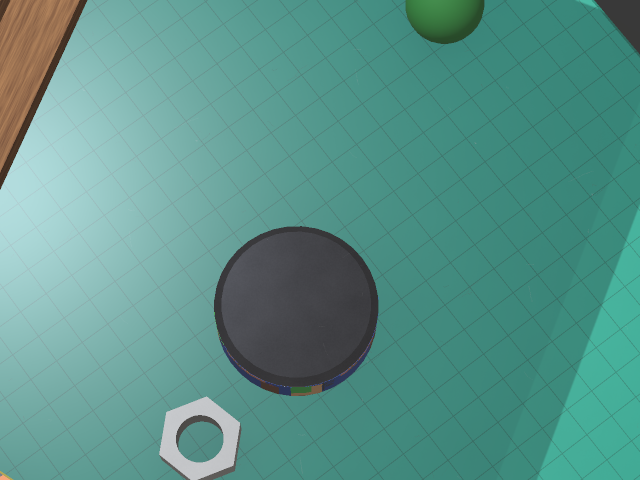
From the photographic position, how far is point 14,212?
1.07 metres

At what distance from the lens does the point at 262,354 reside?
1.01m

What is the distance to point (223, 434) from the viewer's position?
3.332 ft

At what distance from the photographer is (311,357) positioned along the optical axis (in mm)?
1011

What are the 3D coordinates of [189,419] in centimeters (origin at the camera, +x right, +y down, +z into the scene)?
(-6.7, 9.3, 102.3)

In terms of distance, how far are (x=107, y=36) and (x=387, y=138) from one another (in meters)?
0.17

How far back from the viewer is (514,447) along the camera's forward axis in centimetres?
103.5

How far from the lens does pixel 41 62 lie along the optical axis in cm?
107.1

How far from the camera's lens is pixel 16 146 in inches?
42.04

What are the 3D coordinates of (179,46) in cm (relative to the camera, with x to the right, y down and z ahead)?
(-7.7, -10.6, 109.0)

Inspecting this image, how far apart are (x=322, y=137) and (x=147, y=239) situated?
0.11 m

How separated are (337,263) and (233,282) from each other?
5.5cm

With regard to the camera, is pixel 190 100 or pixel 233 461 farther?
pixel 190 100

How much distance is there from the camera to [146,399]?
1.04m

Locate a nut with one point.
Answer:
(189,417)

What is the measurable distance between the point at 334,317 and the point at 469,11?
18.2 centimetres
